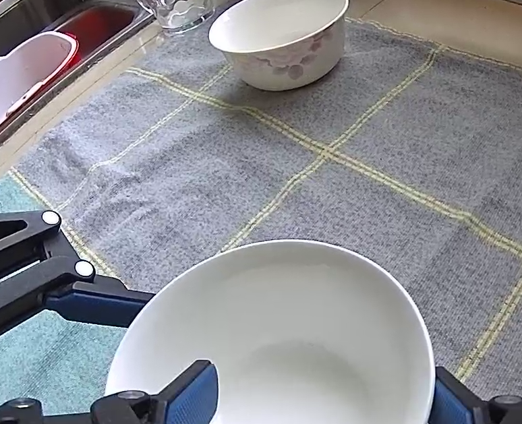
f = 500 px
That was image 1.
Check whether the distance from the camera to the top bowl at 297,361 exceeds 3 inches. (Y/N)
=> Y.
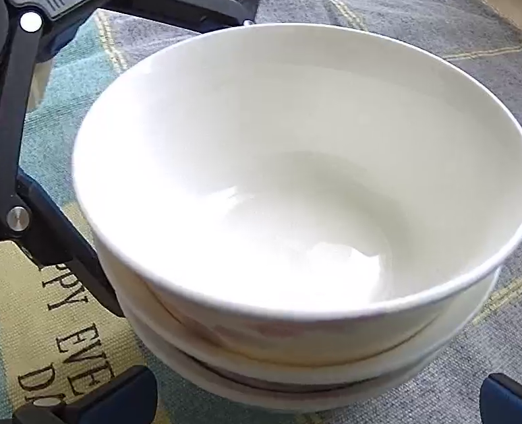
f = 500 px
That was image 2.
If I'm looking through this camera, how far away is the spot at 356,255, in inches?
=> 6.1
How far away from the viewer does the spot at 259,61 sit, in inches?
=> 6.0
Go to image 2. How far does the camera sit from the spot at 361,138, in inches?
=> 6.2
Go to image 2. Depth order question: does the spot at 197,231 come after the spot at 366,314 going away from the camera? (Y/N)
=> Y.
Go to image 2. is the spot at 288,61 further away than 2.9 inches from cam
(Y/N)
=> Y.
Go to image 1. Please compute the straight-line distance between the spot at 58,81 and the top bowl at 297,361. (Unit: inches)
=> 18.5
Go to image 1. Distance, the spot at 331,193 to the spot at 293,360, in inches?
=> 6.3
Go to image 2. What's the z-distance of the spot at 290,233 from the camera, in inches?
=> 6.3
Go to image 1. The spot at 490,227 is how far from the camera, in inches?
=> 10.3
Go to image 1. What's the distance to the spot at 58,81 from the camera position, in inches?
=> 20.3
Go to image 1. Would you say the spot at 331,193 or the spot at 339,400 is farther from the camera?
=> spot at 331,193
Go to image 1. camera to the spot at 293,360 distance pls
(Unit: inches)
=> 6.5
